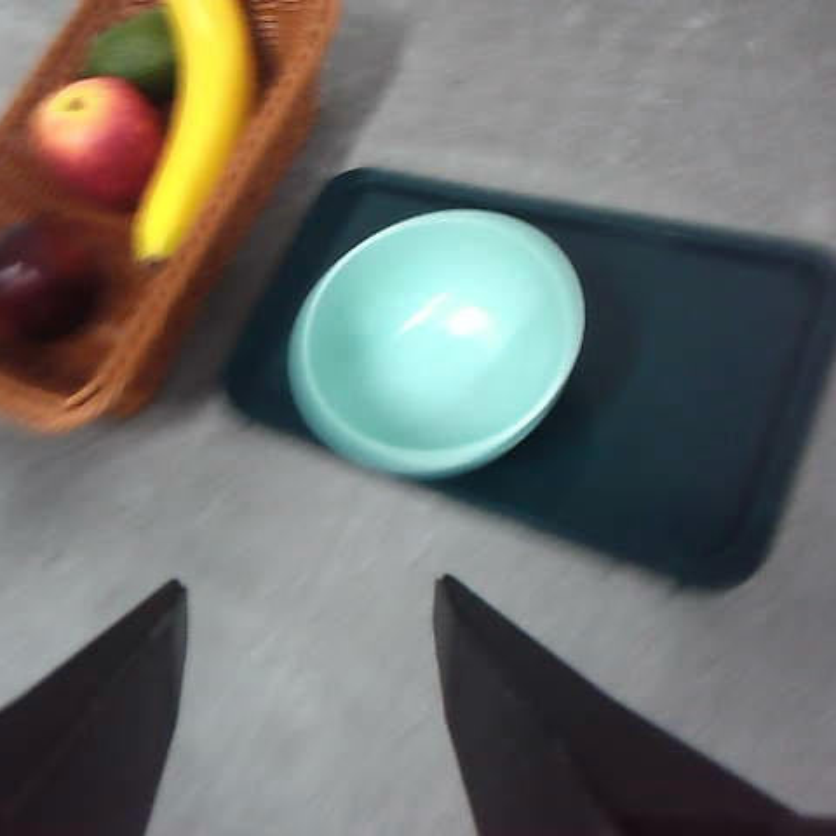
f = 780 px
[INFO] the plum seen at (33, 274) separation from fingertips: 14.1 in.
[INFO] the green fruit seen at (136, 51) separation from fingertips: 17.5 in.
